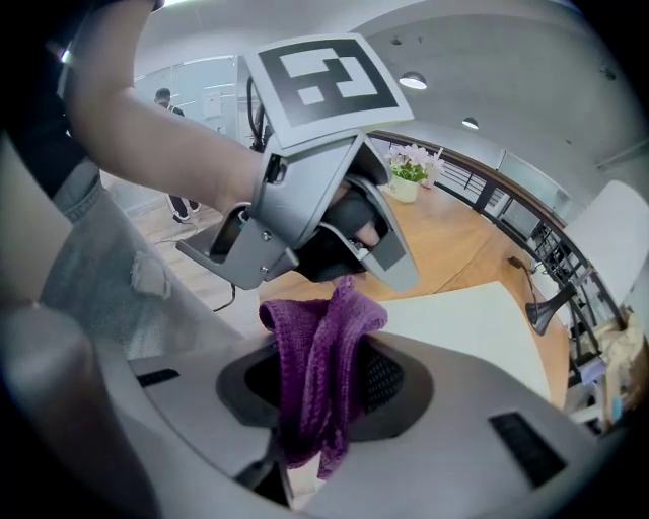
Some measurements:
### Estimate the distance from the camera to the purple cloth at column 319, row 376. Measure in metres. Return JSON.
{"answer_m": 0.063}

### Tell me the distance from the viewpoint to pixel column 334, row 390. Measure in metres. Return JSON.
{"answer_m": 0.063}

### Can you tell me whether pixel column 325, row 279 or pixel column 340, row 195 is closer to the camera? Return JSON.
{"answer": "pixel column 340, row 195"}

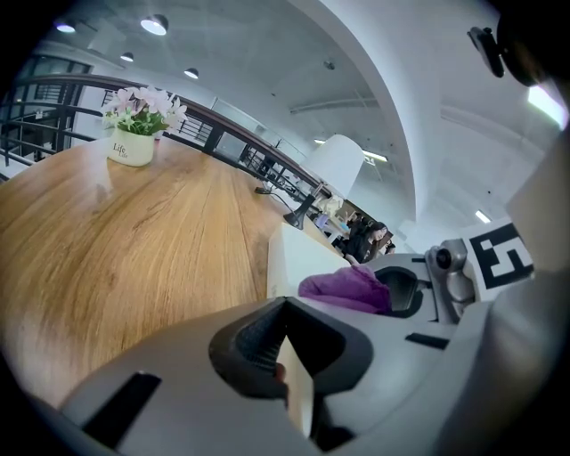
### Estimate the distance from the camera to pixel column 372, row 166. Measure in metres. Return JSON.
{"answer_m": 3.729}

### Tell me the distance from the viewpoint to the cloth at column 348, row 289. Measure in metres. Return JSON.
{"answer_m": 0.107}

### Can you tell me whether pixel column 403, row 183 or pixel column 241, row 153 is closer to the camera? Return JSON.
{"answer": "pixel column 403, row 183"}

